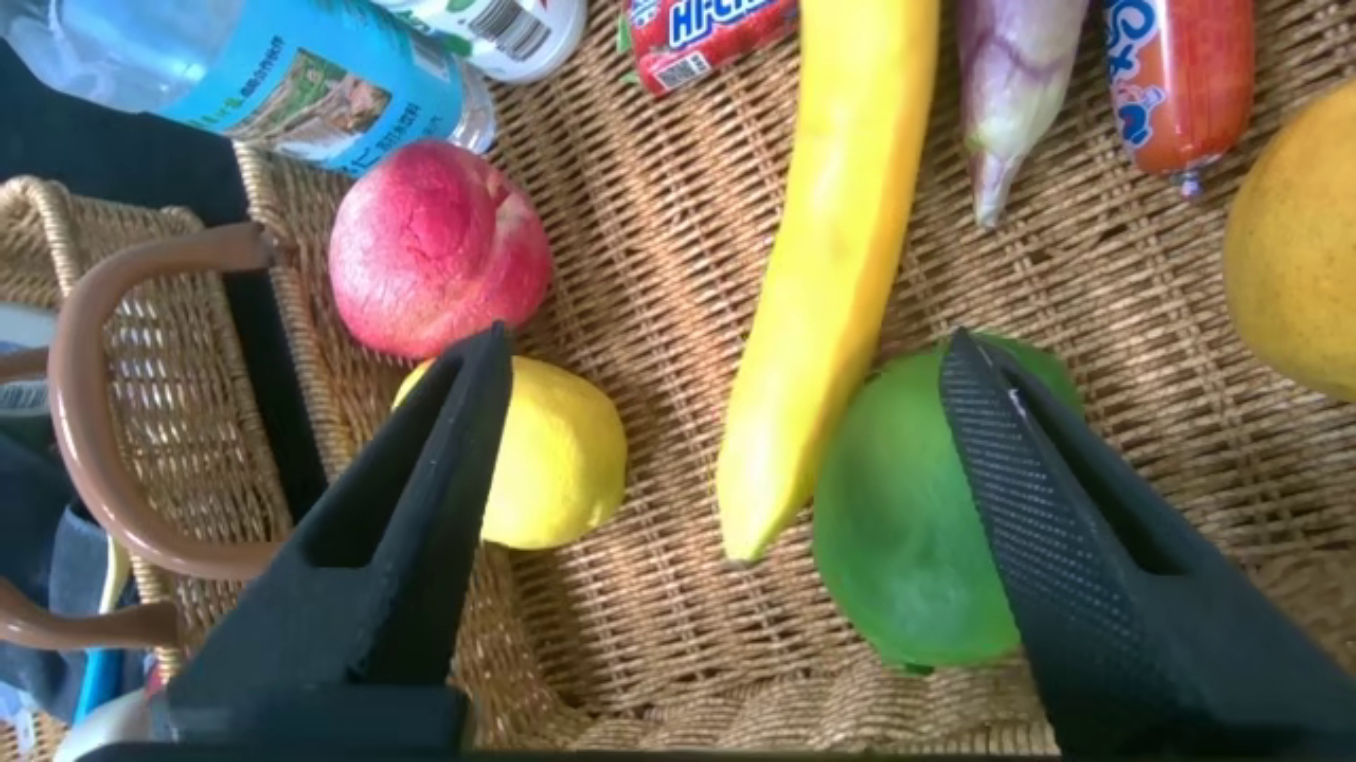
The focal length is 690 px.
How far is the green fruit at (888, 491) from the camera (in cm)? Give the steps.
Physical size ≈ 6.9 cm
Opposite edges: (862, 388), (934, 665)
Size in the image = √((934 − 862)² + (665 − 388)²) = 286 px
Distance from the camera = focal length × physical size / size in the image = 690 × 6.9 / 286 = 16.6 cm
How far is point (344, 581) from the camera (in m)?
0.075
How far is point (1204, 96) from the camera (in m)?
0.160
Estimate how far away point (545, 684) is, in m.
0.255
